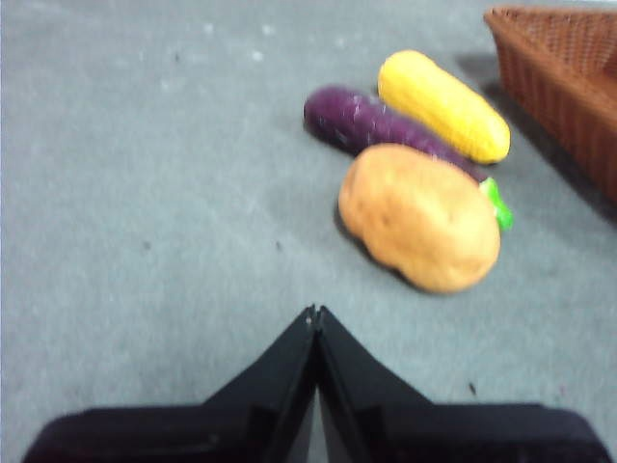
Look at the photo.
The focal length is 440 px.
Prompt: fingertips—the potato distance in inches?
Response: From the fingertips, the distance to the potato comes to 3.9 in.

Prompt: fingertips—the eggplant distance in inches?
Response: From the fingertips, the distance to the eggplant comes to 7.9 in.

